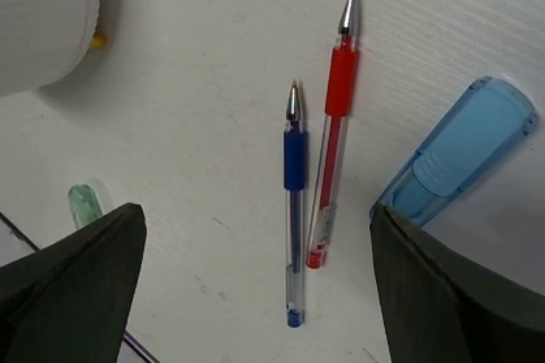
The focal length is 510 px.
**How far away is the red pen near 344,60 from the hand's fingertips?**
95 mm

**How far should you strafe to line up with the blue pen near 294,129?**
13 mm right

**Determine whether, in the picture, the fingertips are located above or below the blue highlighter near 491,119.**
below

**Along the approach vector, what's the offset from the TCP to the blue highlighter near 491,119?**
48 mm

